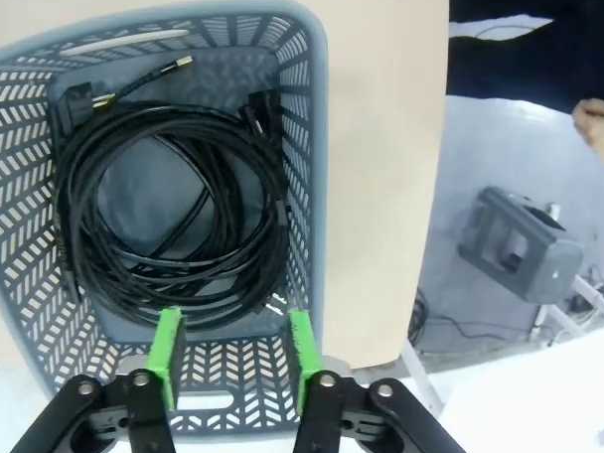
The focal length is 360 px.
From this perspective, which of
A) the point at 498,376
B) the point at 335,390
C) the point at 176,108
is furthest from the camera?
the point at 498,376

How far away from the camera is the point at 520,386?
49.3 cm

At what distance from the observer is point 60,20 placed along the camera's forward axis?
0.722ft

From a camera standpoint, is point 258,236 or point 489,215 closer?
point 258,236

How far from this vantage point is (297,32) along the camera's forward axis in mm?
167

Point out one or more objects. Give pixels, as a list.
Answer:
- black round cable coils (169, 221)

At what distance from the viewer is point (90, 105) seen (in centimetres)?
22.5

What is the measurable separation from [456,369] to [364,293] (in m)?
1.592

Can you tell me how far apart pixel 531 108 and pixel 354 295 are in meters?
1.313

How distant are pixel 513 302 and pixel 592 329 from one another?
3.375 ft

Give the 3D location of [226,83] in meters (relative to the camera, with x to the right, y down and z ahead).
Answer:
(-0.059, -0.112, 0.265)

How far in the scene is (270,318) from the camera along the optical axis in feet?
1.168

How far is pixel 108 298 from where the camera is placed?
0.277 meters

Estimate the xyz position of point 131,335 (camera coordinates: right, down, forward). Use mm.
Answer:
(-181, 115, 344)

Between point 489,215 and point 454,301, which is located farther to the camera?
point 454,301

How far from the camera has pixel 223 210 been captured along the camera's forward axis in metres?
0.282

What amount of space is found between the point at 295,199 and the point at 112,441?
18.5 centimetres

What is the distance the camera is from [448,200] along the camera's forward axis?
1.299 meters
